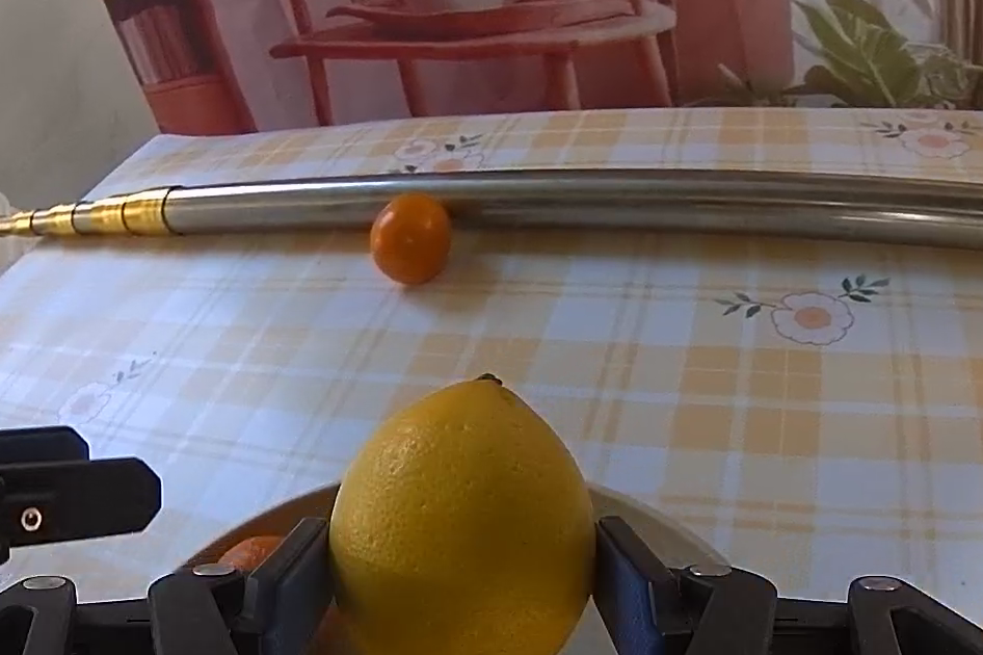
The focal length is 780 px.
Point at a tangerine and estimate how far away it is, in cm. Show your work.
Pixel: (408, 239)
Endpoints: (410, 192), (410, 287)
Size in pixels = 287 - 192 = 95 px
Physical size: about 4.2 cm
Distance from the camera = focal length * physical size / size in pixels = 780 * 4.2 / 95 = 34.5 cm
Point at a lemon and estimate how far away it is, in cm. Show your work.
Pixel: (463, 541)
Endpoints: (336, 599), (587, 487)
Size in pixels = sqrt((587 - 336)^2 + (599 - 487)^2) = 275 px
Physical size: about 4.5 cm
Distance from the camera = focal length * physical size / size in pixels = 780 * 4.5 / 275 = 12.8 cm
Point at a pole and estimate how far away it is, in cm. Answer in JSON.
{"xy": [708, 208], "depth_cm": 30.6}
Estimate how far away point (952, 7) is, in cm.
52.2
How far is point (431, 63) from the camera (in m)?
0.797
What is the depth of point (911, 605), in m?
0.077
